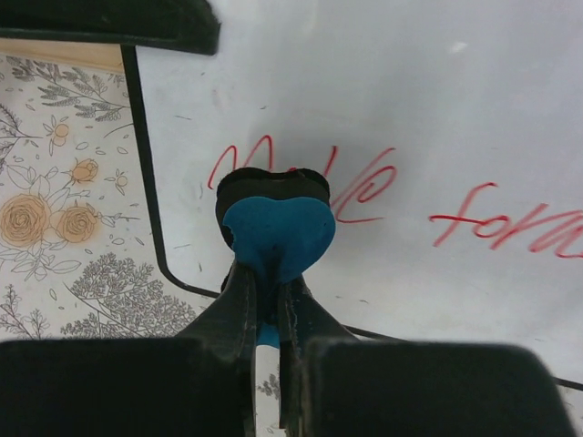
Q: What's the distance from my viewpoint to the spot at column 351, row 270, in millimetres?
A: about 201 mm
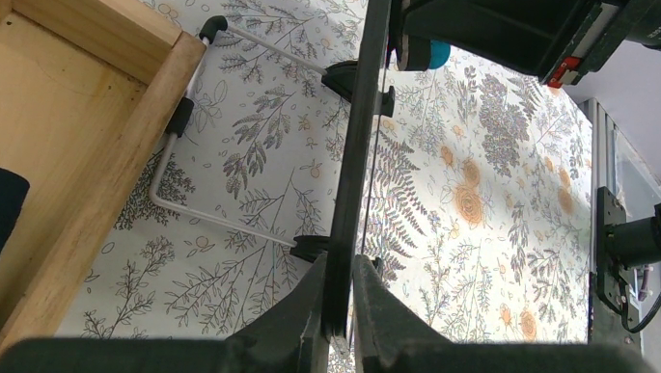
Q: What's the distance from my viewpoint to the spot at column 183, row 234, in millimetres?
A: about 256 mm
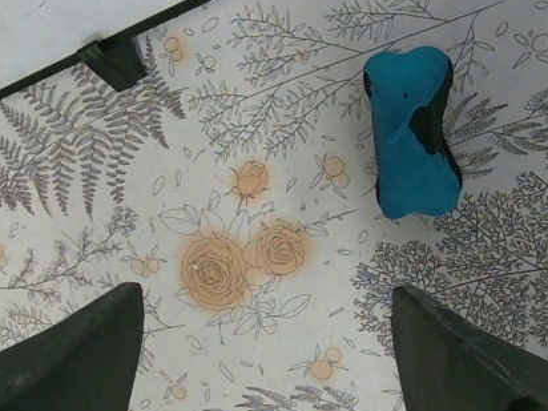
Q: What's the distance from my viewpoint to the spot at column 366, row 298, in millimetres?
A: about 289 mm
